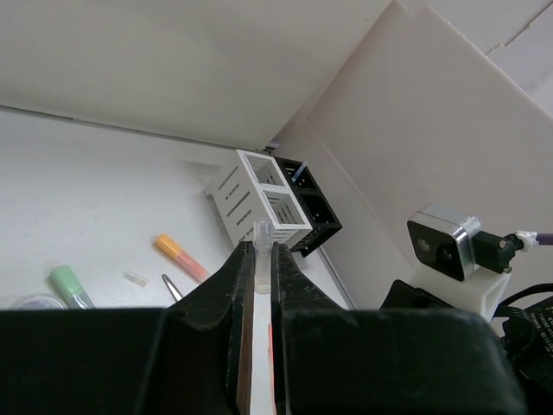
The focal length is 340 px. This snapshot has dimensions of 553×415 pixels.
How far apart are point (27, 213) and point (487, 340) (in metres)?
0.566

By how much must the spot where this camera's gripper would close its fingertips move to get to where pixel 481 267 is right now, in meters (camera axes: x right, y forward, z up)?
(0.138, 0.070, -0.020)

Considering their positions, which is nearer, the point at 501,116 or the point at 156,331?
the point at 156,331

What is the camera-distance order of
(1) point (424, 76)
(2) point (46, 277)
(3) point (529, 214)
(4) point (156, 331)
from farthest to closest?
(1) point (424, 76)
(3) point (529, 214)
(2) point (46, 277)
(4) point (156, 331)

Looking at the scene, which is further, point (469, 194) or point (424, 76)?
point (424, 76)

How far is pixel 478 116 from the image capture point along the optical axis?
0.680 metres

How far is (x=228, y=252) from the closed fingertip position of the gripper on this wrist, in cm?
52.3

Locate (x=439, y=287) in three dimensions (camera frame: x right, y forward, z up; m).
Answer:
(0.110, 0.231, -0.052)

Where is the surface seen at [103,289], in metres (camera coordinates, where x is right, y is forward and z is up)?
(-0.244, 0.467, -0.107)

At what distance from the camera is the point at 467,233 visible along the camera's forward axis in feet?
0.689

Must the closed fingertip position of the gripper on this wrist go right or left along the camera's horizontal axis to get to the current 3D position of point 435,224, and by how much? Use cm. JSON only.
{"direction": "right", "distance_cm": 10.8}

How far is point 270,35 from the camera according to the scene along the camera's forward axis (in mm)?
674

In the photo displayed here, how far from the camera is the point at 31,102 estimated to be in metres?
0.574

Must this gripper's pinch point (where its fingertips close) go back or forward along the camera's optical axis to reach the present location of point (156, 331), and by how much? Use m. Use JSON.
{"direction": "back", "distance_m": 0.115}

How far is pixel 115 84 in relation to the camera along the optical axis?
61.4 cm

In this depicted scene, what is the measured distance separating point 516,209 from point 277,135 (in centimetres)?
65.2

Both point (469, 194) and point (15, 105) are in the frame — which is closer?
point (15, 105)

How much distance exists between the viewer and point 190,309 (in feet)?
0.250

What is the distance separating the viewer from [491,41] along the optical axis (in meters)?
1.056

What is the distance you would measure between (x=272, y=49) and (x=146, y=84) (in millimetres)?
266

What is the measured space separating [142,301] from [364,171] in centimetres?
61.5

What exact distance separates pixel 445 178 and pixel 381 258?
0.243 metres

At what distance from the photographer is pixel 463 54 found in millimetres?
691

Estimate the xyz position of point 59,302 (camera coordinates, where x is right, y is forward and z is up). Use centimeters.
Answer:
(-27.7, 42.1, -11.3)

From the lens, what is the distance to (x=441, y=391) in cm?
2.9

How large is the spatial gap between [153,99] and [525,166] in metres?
0.733

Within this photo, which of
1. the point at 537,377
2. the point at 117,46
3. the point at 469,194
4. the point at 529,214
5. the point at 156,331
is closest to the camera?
the point at 156,331
